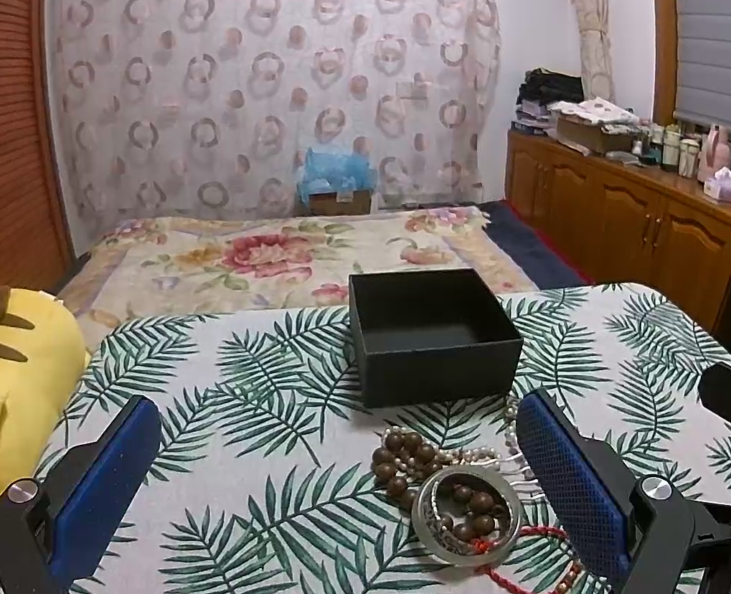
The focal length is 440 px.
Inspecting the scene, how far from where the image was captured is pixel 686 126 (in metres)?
1.54

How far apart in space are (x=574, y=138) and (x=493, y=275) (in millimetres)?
1053

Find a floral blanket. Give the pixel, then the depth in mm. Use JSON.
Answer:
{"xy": [283, 251], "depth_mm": 1315}

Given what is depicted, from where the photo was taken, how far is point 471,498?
0.828ft

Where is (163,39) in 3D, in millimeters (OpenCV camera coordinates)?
(-955, -1226, 1684)

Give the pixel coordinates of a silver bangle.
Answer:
(465, 515)

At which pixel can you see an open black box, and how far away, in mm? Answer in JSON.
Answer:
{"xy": [432, 333], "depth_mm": 438}

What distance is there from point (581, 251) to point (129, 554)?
6.508 feet

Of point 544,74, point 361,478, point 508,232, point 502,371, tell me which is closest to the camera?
point 361,478

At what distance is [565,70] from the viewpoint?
2121 millimetres

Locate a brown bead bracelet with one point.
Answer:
[403,459]

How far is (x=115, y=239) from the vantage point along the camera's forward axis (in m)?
1.27

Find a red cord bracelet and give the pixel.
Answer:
(529, 573)

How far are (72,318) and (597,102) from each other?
2189 millimetres

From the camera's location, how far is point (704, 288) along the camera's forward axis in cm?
114.7

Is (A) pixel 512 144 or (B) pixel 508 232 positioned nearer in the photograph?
(B) pixel 508 232

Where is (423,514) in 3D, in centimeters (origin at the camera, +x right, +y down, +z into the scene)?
(3.5, 12.8, 23.7)

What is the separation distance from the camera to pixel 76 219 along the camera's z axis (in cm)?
198.0

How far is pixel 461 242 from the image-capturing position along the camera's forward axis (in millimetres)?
1402

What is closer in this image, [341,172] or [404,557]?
[404,557]

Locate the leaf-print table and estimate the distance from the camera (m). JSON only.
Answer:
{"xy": [232, 536], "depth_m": 0.237}

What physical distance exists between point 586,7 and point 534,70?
0.48 m

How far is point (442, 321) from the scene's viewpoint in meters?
0.45
